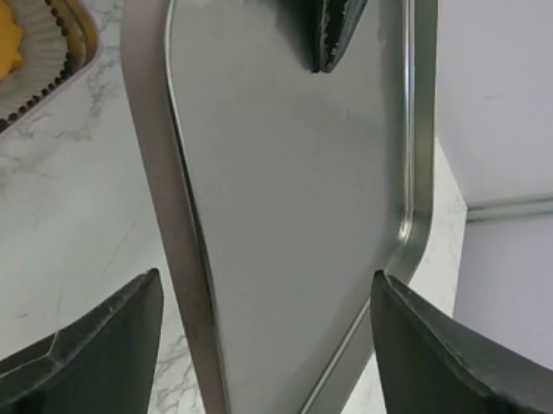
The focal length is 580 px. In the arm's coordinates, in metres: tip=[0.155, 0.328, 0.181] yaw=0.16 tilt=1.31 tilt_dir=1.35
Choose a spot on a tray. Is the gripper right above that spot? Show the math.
Tray: pixel (291, 174)
Where the gripper would land: (229, 292)
Offset right in the picture ≈ 0.020 m
Offset up in the picture ≈ 0.037 m
Picture right, in the arm's axes = (cos(yaw), sin(yaw)) = (cos(0.16), sin(0.16)) = (0.987, 0.159)
Picture up, in the arm's axes = (-sin(yaw), cos(yaw)) = (-0.159, 0.987)
Move = offset right * picture right + offset up * picture up = 0.020 * (0.987, 0.159) + 0.037 * (-0.159, 0.987) = (0.014, 0.040) m
New position = tip + move = (0.155, 0.328) + (0.014, 0.040) = (0.169, 0.368) m
Distance to move = sqrt(0.014^2 + 0.040^2) = 0.042 m
Lined up (within 0.02 m)? 0.042 >= 0.02, so no
